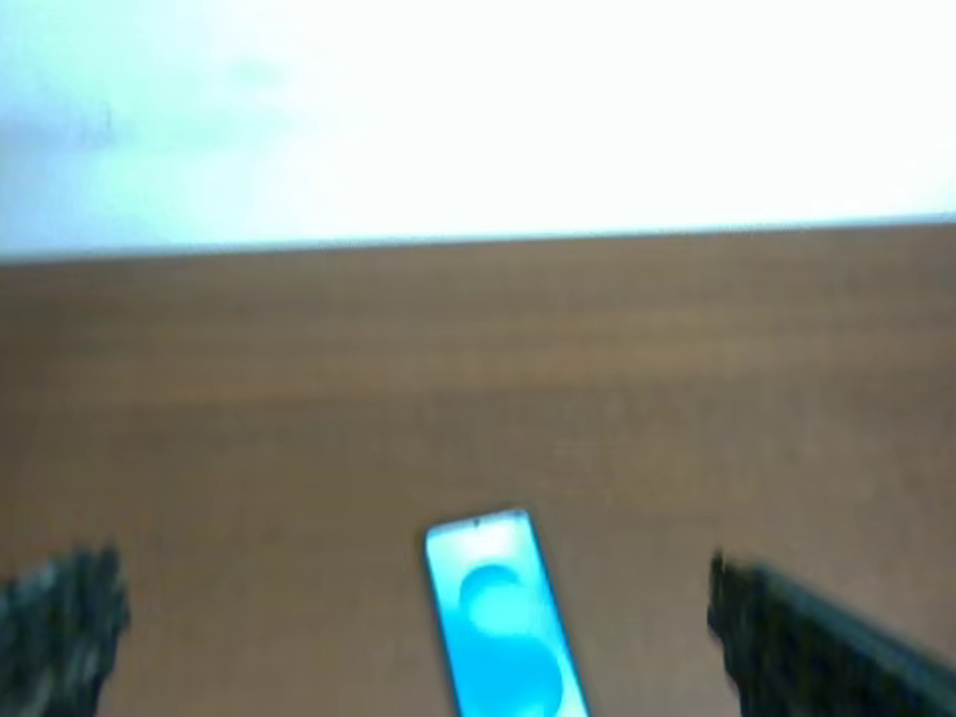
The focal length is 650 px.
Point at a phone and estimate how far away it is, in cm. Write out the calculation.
Location: (512, 666)
Endpoints: (442, 636), (557, 610)
Apparent span = √((557 − 442)² + (636 − 610)²) = 118 px
Physical span ≈ 7.4 cm
Distance = focal length × physical span / apparent span = 650 × 7.4 / 118 = 40.8 cm
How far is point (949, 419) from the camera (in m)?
0.48
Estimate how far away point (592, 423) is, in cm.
47.3
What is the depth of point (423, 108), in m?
0.46
